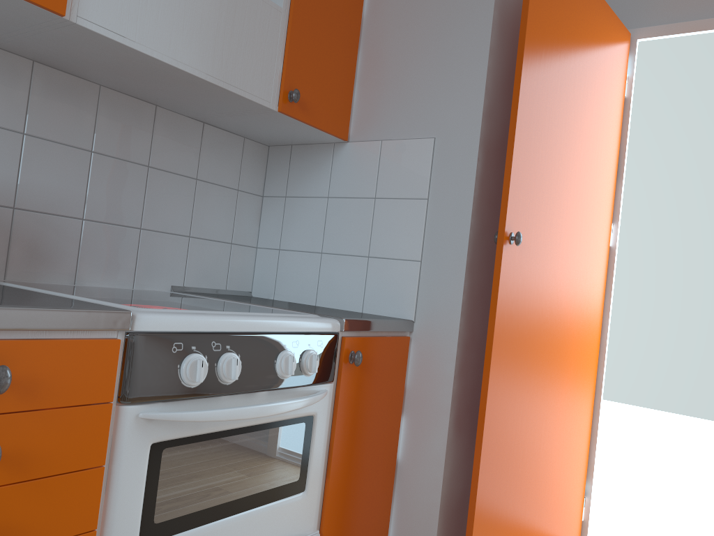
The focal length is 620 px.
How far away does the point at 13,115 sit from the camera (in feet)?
4.96

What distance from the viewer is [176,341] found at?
3.66ft

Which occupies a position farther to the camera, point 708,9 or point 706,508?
point 706,508

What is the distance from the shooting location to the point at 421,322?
1.82m

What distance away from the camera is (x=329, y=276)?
2026 mm

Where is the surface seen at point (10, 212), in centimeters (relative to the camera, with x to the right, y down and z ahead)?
(-81, -12, 152)

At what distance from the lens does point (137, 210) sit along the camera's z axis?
5.95ft

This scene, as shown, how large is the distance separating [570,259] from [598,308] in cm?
36

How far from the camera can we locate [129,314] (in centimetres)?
103

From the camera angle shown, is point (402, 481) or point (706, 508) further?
point (706, 508)

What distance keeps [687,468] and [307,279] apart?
8.76 m

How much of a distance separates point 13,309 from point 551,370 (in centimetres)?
163

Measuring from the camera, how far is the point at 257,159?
2.20 metres

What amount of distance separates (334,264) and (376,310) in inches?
8.7

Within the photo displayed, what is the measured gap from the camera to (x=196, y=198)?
6.53 ft

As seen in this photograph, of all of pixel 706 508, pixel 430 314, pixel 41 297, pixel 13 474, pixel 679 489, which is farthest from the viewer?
pixel 679 489

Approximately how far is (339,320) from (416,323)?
365mm

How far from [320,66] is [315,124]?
18 centimetres

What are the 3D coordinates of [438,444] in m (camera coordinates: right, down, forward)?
(0.28, 0.52, 1.75)

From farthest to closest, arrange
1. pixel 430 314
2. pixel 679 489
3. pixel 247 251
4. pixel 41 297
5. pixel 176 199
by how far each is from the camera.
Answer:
1. pixel 679 489
2. pixel 247 251
3. pixel 176 199
4. pixel 430 314
5. pixel 41 297

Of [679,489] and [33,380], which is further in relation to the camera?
[679,489]

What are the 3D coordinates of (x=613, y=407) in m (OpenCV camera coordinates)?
(6.02, 3.20, 13.49)

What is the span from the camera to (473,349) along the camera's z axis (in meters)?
1.84
